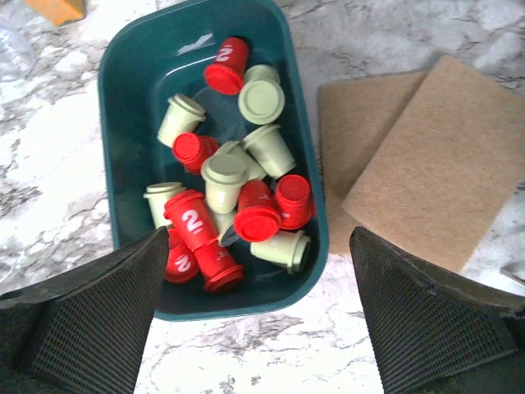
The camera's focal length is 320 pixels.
Question: Check whether the end effector's approach axis comes within 4 cm of the red coffee capsule at (257, 217). Yes or no?
Answer: No.

Question: How deep is the red coffee capsule at (257, 217) relative to the fingertips, in the gripper's pointing direction? Use cm. Round it.
Answer: 6 cm.

